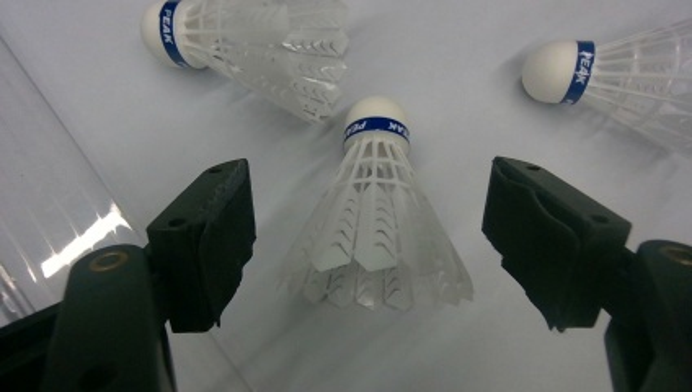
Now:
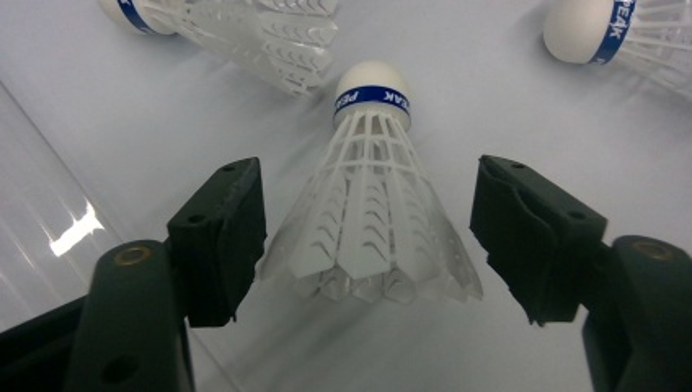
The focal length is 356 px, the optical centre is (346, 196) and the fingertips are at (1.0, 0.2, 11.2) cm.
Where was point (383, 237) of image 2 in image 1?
[391, 239]
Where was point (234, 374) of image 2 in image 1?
[247, 375]
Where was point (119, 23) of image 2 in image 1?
[158, 57]
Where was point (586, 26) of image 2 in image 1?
[557, 73]
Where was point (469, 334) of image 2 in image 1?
[467, 339]
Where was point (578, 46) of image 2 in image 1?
[551, 89]
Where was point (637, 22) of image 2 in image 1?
[597, 71]
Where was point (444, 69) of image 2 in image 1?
[438, 105]
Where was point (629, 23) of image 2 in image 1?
[590, 72]
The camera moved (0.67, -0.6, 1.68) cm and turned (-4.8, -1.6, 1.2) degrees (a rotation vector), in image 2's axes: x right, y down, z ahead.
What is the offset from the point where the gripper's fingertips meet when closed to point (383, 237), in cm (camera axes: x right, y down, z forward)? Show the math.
Same point in image 1: (391, 239)
Lens distortion: small
Corrected for the turn = (391, 239) rotated by (4.8, 1.6, -1.2) degrees = (401, 208)
Shift in y = 208 - 237 = -29 px
Pixels from centre = 208 - 196 = 12 px
Depth = (focal length * move down - pixels from centre * move ahead) / shift = (356 * (-0.6) - 12 * 1.68) / (-29) = (-213.6 - 20.16) / (-29) = -233.76 / (-29) = 8.1 cm
Right of the camera = (x - centre x) * depth / focal length = (383 - 346) * 8.1 / 356 = 0.8 cm
Down from the camera = (y - centre y) * depth / focal length = (237 - 196) * 8.1 / 356 = 0.9 cm
Offset = (right, down, depth) - fingertips = (0.8, 0.9, 8.1) - (1.0, 0.2, 11.2) = (-0.2, 0.7, -3.1) cm
Between the fingers? maybe
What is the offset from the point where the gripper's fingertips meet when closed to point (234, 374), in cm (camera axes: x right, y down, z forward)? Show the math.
Same point in image 1: (247, 375)
Lens distortion: small
Corrected for the turn = (247, 375) rotated by (4.8, 1.6, -1.2) degrees = (264, 340)
Shift in y = 340 - 374 = -34 px
Pixels from centre = 340 - 196 = 144 px
Depth = (focal length * move down - pixels from centre * move ahead) / shift = (356 * (-0.6) - 144 * 1.68) / (-34) = (-213.6 - 241.92) / (-34) = -455.52 / (-34) = 13.4 cm
Right of the camera = (x - centre x) * depth / focal length = (234 - 346) * 13.4 / 356 = -4.2 cm
Down from the camera = (y - centre y) * depth / focal length = (374 - 196) * 13.4 / 356 = 6.7 cm
Offset = (right, down, depth) - fingertips = (-4.2, 6.7, 13.4) - (1.0, 0.2, 11.2) = (-5.2, 6.5, 2.2) cm
Between the fingers? no
